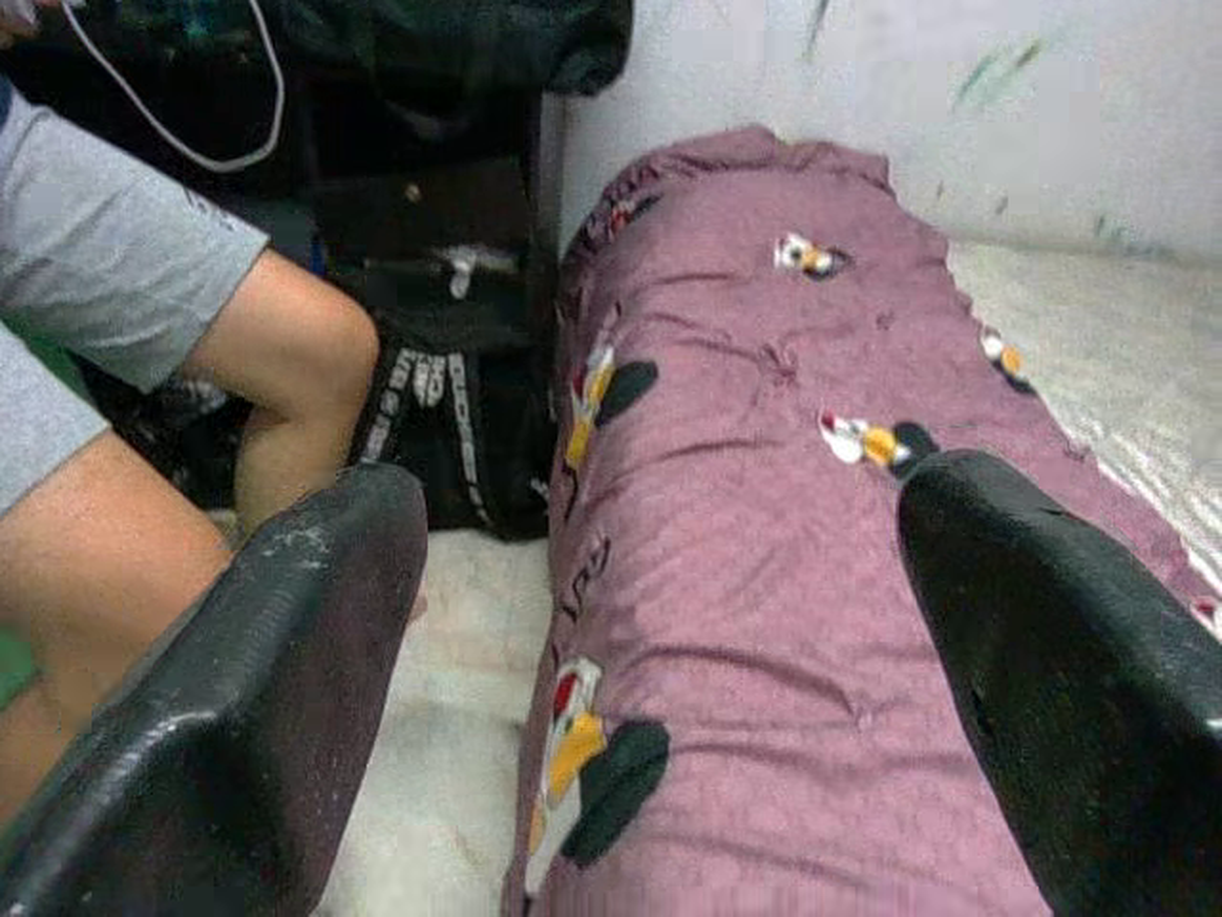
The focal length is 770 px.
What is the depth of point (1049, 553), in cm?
7.1
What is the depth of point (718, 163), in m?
1.226
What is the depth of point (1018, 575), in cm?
7.4
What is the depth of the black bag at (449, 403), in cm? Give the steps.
Real span ~ 39.1 cm
Endpoints: (437, 258), (460, 527)
Span in the image = sqrt((460 - 437)**2 + (527 - 258)**2) = 270 px
Depth = focal length * real span / span in the image = 770 * 39.1 / 270 = 111.5 cm
